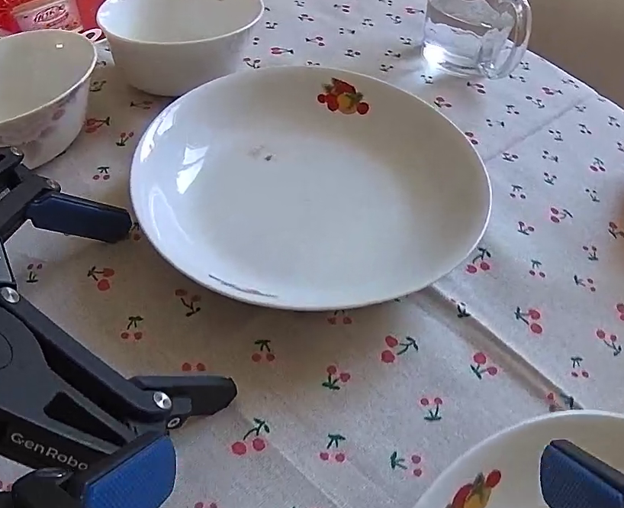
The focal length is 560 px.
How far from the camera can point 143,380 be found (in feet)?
0.608

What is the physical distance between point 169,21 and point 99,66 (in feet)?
0.201

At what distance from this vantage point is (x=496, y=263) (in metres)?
0.296

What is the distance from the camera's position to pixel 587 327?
27.5cm

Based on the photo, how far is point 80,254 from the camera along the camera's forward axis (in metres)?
0.275

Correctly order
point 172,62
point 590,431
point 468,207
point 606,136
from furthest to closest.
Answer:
point 606,136
point 172,62
point 468,207
point 590,431

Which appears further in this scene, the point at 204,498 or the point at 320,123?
the point at 320,123

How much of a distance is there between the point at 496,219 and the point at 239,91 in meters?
0.170

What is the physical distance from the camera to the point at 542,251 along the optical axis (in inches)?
12.05

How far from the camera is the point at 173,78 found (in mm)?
339

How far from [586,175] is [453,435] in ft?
0.756

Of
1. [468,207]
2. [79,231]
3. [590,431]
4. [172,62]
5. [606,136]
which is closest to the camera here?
[590,431]

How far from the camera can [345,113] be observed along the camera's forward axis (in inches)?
13.64

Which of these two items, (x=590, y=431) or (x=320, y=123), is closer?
(x=590, y=431)

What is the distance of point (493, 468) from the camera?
18.6 centimetres

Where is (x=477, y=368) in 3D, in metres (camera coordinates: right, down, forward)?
(0.077, 0.053, 0.253)

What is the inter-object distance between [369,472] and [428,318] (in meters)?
0.084

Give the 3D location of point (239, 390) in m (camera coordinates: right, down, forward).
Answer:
(-0.031, 0.057, 0.234)

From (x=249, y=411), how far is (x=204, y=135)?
0.166 metres

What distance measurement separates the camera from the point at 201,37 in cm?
39.1

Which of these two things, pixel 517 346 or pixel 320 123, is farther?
pixel 320 123

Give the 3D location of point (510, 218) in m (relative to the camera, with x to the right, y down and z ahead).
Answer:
(0.117, -0.022, 0.322)

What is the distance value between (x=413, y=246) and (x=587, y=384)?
114 millimetres
